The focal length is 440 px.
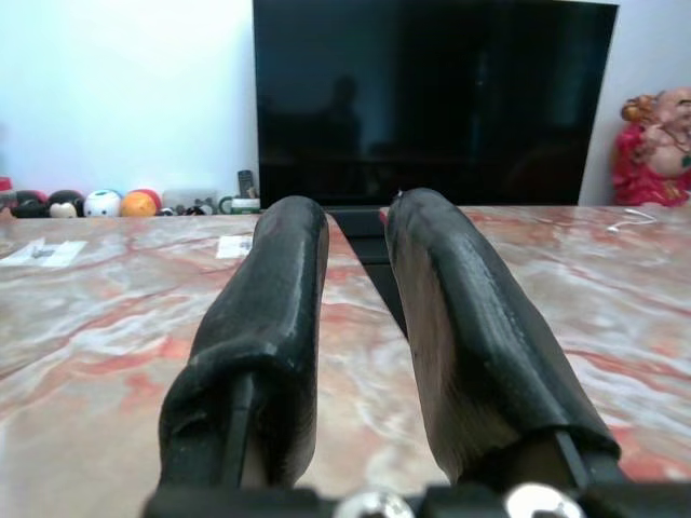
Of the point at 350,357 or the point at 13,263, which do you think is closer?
the point at 350,357

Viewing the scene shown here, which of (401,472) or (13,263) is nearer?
(401,472)

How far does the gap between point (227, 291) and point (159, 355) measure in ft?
1.223

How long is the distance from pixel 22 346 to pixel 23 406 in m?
0.102

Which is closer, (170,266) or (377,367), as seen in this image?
(377,367)

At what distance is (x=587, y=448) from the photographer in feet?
0.212

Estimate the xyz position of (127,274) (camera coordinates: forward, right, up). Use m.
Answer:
(0.579, -0.291, -0.027)

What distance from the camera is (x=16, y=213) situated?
46.61 inches

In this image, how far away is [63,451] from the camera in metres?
0.291

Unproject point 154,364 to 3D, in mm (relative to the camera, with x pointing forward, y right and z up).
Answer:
(390, -172, -98)

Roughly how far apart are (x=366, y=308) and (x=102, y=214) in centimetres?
107.9

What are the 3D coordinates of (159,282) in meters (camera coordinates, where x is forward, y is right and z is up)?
(0.559, -0.240, -0.035)

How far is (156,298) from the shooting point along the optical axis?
1.686ft

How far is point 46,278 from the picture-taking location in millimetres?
560

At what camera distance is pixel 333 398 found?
0.354 meters

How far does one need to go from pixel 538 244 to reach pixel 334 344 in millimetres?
454

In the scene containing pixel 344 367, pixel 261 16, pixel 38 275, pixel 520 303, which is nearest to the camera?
pixel 520 303

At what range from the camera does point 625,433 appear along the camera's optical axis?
1.020ft

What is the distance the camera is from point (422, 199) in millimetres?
93

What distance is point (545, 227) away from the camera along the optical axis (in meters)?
0.835

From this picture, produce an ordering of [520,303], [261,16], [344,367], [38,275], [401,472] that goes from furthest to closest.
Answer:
1. [261,16]
2. [38,275]
3. [344,367]
4. [401,472]
5. [520,303]

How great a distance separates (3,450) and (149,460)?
0.098 metres
